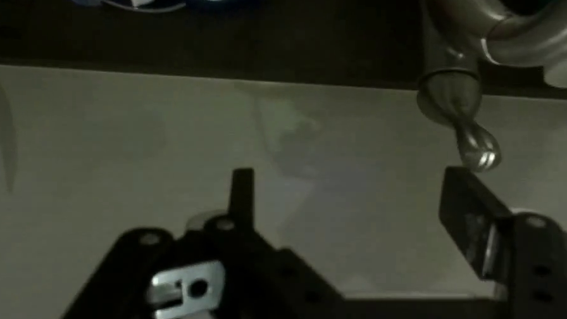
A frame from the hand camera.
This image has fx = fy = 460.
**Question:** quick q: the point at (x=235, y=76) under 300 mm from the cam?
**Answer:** no

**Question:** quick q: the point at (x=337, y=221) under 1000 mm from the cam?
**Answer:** yes

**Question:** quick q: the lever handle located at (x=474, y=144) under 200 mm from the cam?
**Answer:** no

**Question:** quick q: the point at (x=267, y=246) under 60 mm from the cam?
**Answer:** no

